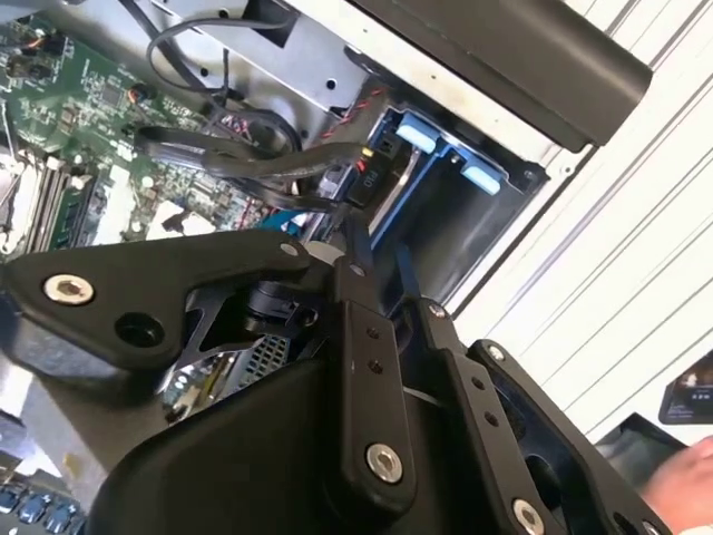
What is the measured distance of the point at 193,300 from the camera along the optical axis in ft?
0.286

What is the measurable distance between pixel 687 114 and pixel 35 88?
461 mm

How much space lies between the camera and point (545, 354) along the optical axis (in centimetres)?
39.6

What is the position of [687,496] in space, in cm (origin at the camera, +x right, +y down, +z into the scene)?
(41.9, 29.1, 55.1)

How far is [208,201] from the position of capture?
0.339 m

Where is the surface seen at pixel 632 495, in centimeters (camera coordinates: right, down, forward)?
(5.6, 4.7, 8.9)

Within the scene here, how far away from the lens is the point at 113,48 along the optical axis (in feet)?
1.015

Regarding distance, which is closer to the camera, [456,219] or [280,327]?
[280,327]

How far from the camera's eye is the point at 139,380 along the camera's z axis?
0.220 feet

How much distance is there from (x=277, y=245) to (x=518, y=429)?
75 millimetres

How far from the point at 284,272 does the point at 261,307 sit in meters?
0.010

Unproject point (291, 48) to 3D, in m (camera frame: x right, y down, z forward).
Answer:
(-0.032, -0.108, 0.218)

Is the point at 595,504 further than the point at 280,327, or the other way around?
the point at 280,327

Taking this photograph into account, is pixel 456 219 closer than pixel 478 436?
No

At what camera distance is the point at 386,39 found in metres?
0.150

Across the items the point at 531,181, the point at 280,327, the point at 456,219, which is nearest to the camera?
the point at 280,327

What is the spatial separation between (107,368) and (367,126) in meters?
0.152

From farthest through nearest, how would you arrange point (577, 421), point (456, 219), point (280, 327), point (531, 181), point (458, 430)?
point (577, 421) → point (456, 219) → point (531, 181) → point (280, 327) → point (458, 430)

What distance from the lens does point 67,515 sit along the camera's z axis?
13.26 inches

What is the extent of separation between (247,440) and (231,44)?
209 millimetres

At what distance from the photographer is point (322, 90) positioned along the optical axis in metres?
0.225

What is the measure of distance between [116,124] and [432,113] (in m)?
0.254

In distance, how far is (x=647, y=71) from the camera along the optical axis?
15.3cm
